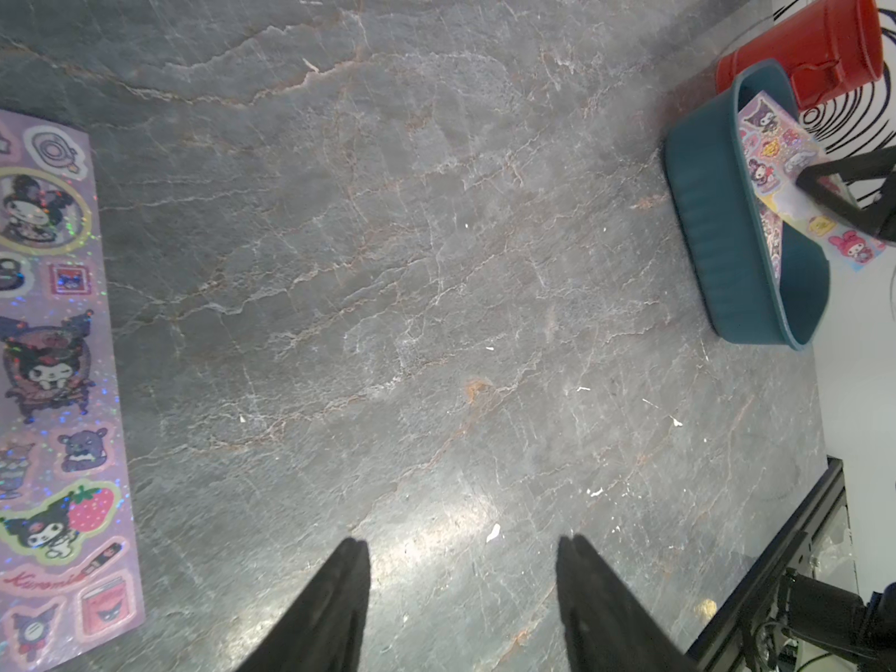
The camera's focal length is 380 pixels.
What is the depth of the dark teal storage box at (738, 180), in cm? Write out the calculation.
Real size ≈ 21.0 cm
Edge pixels: (721, 92), (772, 343)
Apparent size = √((772 - 721)² + (343 - 92)²) = 256 px
Depth = focal length × real size / apparent size = 380 × 21.0 / 256 = 31.2 cm
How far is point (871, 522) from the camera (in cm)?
59.9
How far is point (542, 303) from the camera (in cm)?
26.2
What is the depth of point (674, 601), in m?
0.33
